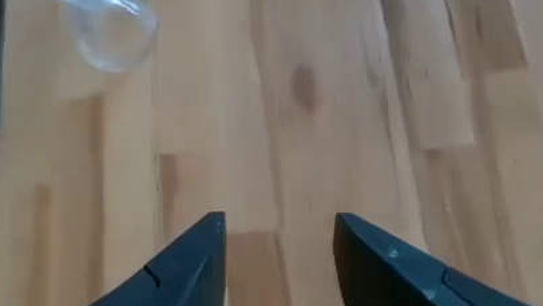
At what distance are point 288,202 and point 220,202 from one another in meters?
0.049

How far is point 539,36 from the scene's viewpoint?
313 millimetres

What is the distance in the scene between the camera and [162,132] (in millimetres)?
328

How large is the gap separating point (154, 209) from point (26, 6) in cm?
22.4

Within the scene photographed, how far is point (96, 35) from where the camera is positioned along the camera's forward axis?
355 millimetres

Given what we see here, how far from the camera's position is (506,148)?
0.981ft

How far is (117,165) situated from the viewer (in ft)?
1.069

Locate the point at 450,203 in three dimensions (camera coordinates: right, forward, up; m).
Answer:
(0.118, 0.295, -0.034)

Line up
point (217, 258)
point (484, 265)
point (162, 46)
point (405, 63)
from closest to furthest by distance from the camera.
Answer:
point (217, 258) → point (484, 265) → point (405, 63) → point (162, 46)

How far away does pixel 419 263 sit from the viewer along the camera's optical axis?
78 mm

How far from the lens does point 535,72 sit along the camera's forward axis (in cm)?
30.8

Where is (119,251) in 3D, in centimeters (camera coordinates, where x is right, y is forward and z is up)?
(-11.1, 31.0, -7.2)

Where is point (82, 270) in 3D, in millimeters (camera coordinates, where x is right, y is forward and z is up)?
(-139, 310, -86)

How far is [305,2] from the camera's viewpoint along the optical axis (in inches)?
13.40

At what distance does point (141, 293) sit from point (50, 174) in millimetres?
308

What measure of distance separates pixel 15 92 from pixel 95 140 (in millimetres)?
90

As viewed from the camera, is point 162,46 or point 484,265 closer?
point 484,265

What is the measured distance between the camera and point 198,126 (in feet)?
1.069

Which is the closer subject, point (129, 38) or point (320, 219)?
point (320, 219)

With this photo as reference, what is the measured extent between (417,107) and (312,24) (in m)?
0.100

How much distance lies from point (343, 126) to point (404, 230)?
0.271ft

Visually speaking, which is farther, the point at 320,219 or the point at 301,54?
the point at 301,54

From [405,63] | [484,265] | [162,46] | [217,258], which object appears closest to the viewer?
[217,258]
